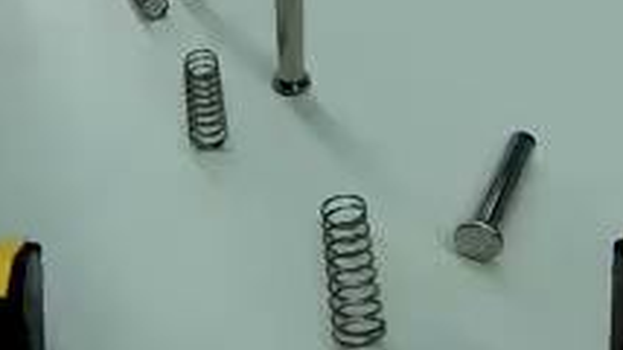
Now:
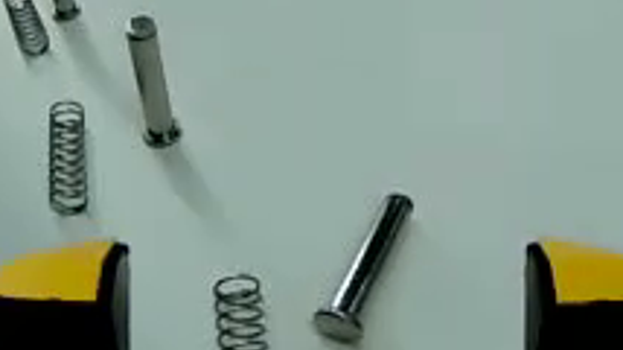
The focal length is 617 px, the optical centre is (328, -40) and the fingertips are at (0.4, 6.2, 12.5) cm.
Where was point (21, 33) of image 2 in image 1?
out of view
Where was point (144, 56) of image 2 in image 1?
[288, 0]
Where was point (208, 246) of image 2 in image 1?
[345, 179]
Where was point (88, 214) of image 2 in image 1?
[226, 150]
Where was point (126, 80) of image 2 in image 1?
[252, 38]
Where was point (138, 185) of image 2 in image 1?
[272, 126]
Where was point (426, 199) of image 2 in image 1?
[545, 142]
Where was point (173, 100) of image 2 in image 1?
[299, 58]
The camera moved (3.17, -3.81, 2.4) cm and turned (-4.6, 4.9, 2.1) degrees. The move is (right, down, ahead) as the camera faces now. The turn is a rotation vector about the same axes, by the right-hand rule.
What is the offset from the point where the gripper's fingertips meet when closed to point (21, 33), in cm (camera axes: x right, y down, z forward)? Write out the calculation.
In image 1: out of view, so can't triangulate
Depth by eye ≈ 28.7 cm
Right of the camera ≈ -15.7 cm
Down from the camera ≈ 3.7 cm
From the fingertips = (right, down, depth) − fingertips = (-15.7, 3.7, 28.7) − (0.4, 6.2, 12.5) = (-16.1, -2.5, 16.2) cm
Between the fingers? no
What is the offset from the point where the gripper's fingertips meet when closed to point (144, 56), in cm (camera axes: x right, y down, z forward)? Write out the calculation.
In image 1: (288, 0)
Lens distortion: small
Without the rotation = (288, 0) rotated by (4.6, -4.9, -2.1) degrees = (235, -47)
Shift in y = -47 − 56 = -103 px
Pixels from centre = -47 − (-40) = -7 px
Depth = (focal length × move down − pixels from centre × move ahead) ÷ shift = (617 × (-3.81) − (-7) × 2.4) ÷ (-103) = (-2350.77 − (-16.8)) ÷ (-103) = -2333.97 ÷ (-103) = 22.7 cm
Right of the camera ≈ -7.0 cm
Down from the camera ≈ 3.7 cm
From the fingertips = (right, down, depth) − fingertips = (-7.0, 3.7, 22.7) − (0.4, 6.2, 12.5) = (-7.4, -2.5, 10.2) cm
Between the fingers? no
